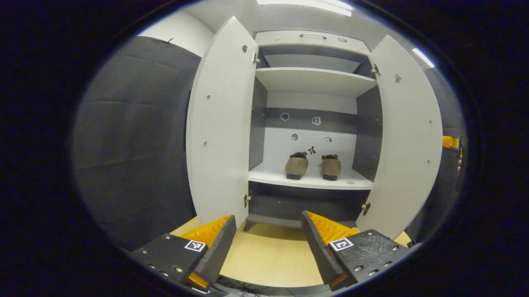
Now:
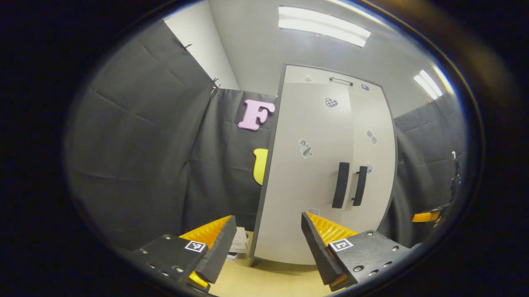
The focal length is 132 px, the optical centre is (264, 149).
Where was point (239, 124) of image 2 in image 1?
hidden
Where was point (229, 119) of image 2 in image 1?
hidden
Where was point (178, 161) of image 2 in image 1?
[182, 134]
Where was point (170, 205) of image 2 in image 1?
[179, 176]
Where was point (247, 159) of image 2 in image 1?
hidden
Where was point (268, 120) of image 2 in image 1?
hidden
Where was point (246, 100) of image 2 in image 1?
hidden
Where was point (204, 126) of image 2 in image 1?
hidden
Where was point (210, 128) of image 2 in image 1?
hidden
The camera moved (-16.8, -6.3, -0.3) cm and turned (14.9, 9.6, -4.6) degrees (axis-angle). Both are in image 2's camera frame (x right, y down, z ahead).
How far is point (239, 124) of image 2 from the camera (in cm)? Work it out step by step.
Same point in image 1: hidden, so can't triangulate
Depth ≈ 109.1 cm
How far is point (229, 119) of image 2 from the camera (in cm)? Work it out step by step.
Same point in image 1: hidden, so can't triangulate
Depth ≈ 109.1 cm
